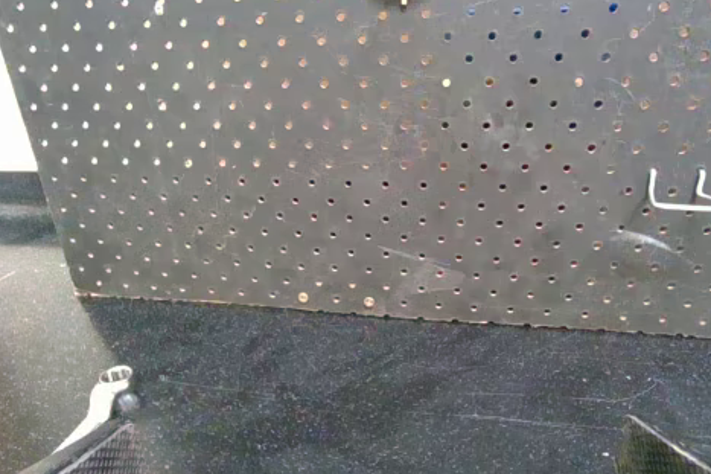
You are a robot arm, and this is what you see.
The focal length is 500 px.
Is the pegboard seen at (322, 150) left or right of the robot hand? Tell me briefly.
Left!
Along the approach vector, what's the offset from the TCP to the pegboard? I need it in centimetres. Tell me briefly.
The pegboard: 26.0 centimeters.
